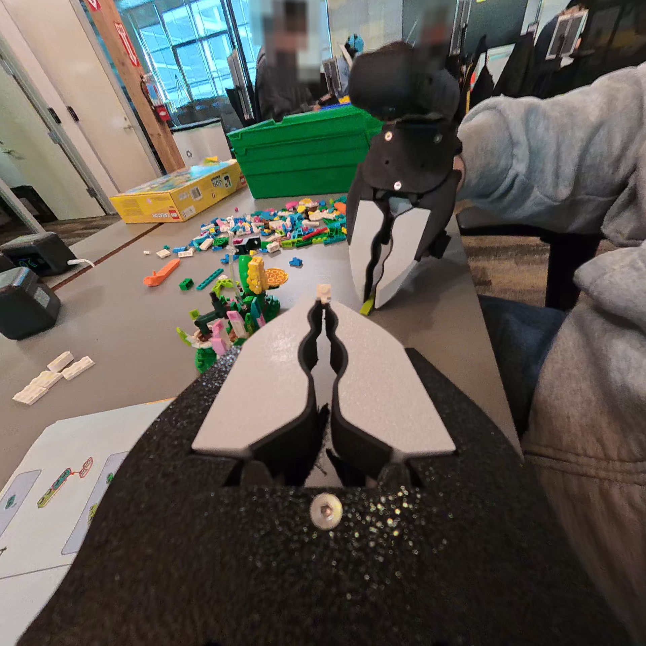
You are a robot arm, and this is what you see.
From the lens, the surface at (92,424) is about 21.1 centimeters away.
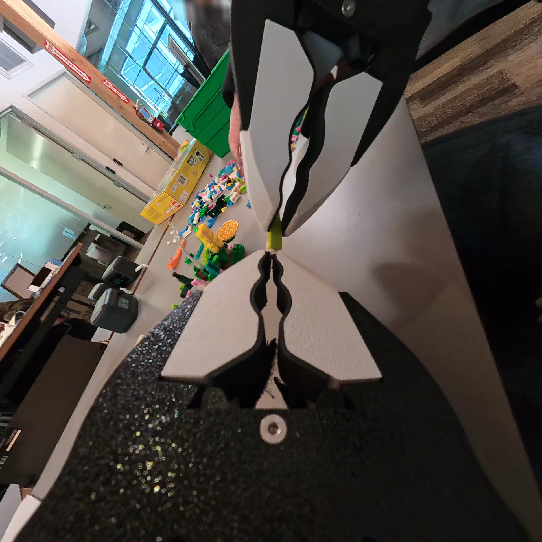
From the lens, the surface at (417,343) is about 11.5 centimeters away.
